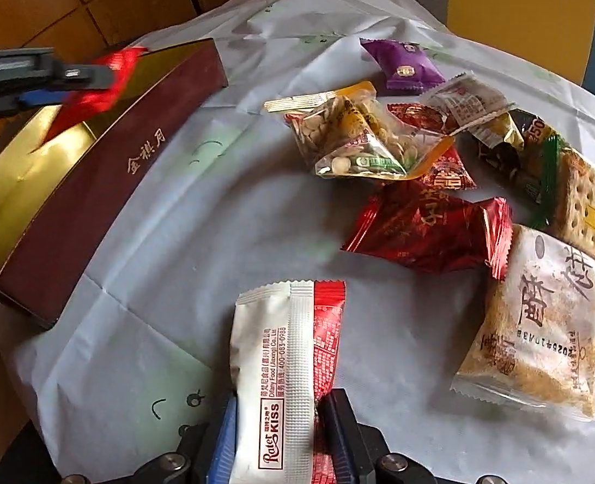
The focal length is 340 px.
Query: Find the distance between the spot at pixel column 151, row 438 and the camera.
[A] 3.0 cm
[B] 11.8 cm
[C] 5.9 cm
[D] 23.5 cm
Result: B
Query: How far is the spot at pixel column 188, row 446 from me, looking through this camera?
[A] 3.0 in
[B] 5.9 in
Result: A
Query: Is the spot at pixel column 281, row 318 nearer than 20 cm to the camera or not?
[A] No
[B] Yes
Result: B
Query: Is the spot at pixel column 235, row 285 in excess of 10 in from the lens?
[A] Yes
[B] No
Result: B
